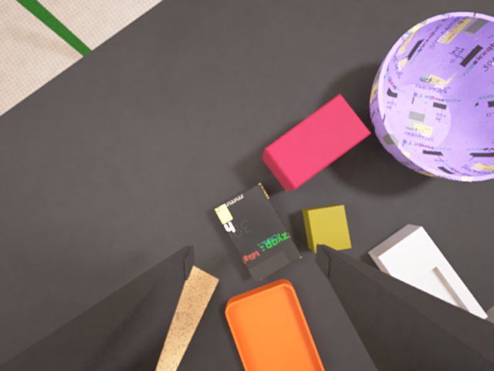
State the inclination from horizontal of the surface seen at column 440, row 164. 51°.
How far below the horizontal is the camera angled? 87°.
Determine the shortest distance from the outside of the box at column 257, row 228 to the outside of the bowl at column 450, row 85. 114 mm.
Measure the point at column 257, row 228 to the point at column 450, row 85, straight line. 250 mm.
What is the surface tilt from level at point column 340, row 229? 0°.
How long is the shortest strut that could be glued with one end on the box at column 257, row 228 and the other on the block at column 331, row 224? 13 mm.
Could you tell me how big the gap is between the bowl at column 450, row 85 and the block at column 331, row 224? 61 mm.
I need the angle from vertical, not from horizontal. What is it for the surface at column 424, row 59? 38°.
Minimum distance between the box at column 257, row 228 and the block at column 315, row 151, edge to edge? 19 mm.
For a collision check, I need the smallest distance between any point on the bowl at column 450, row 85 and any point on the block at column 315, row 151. 8 mm.
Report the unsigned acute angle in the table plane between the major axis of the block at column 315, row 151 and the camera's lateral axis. 36°.
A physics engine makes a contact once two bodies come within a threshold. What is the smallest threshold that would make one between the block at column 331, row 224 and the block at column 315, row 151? 27 mm.
